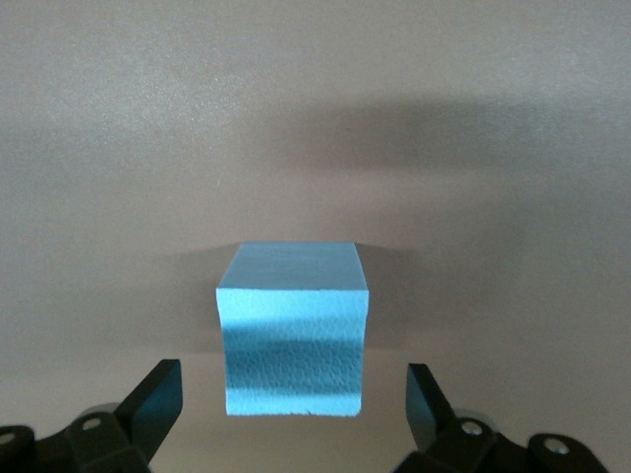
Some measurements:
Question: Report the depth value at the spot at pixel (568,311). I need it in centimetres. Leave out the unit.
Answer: 21.6

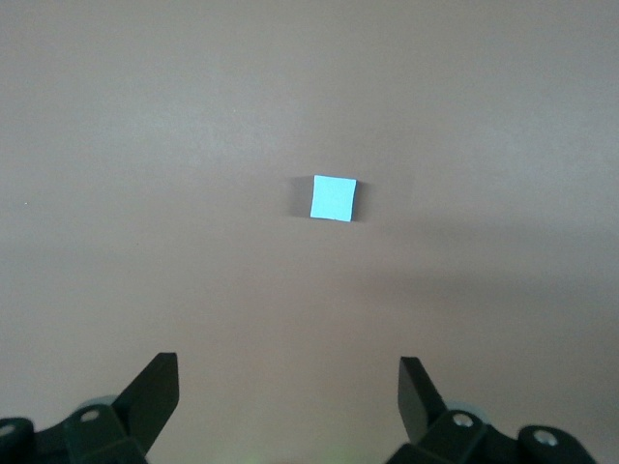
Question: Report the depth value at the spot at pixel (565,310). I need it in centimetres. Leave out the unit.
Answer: 60.5

